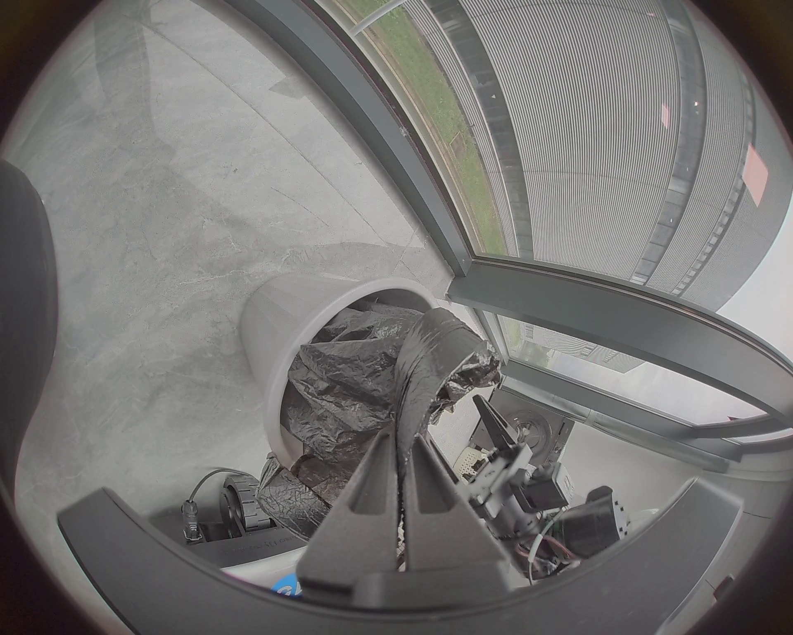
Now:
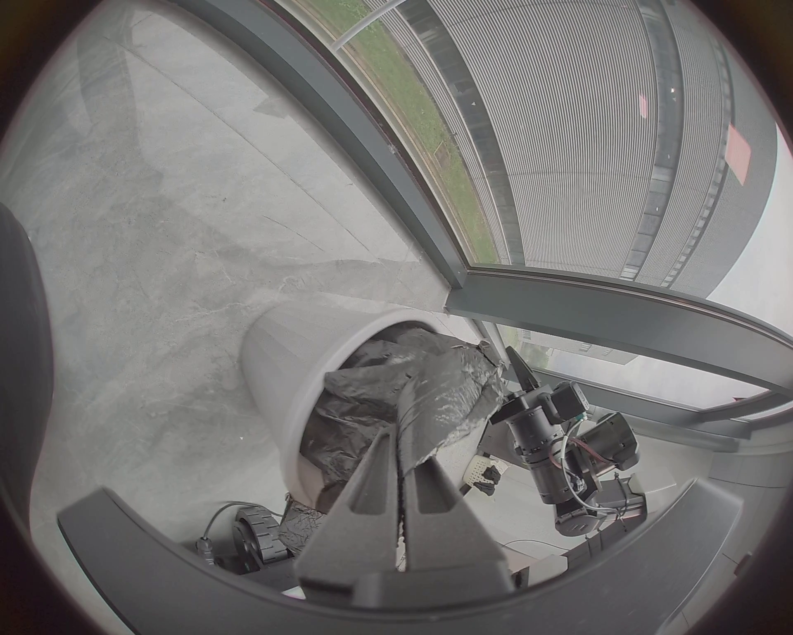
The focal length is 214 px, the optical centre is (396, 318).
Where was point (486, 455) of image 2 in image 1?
[477, 448]
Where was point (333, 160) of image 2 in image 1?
[344, 138]
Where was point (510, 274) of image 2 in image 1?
[516, 266]
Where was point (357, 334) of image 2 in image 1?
[341, 297]
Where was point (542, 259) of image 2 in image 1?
[551, 256]
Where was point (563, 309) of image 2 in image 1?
[566, 306]
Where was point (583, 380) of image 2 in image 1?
[581, 383]
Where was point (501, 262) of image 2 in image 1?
[508, 254]
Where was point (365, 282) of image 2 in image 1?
[368, 262]
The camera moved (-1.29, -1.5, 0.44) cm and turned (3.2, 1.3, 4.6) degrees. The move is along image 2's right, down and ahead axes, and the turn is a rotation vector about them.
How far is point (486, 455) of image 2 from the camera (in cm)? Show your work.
In image 1: (477, 448)
Lens distortion: too large to triangulate
Depth ≈ 167.7 cm
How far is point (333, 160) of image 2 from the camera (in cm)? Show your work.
In image 1: (344, 138)
Lens distortion: too large to triangulate
Depth ≈ 31.2 cm
